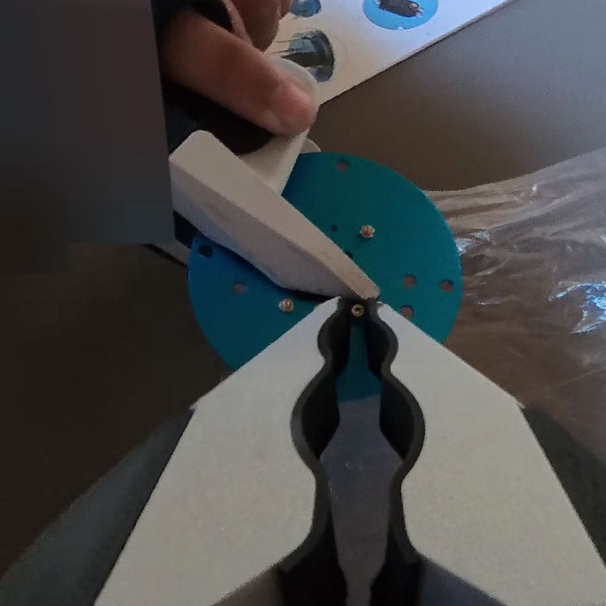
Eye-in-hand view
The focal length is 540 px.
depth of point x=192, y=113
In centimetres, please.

Depth: 16.2 cm.

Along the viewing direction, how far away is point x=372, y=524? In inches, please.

I'd estimate 6.9 in.

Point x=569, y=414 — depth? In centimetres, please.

That's 18.1 cm.

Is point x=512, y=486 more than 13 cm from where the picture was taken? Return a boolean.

False

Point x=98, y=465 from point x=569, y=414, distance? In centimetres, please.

I get 17.3 cm.

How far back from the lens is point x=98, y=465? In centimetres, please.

20.2 cm.

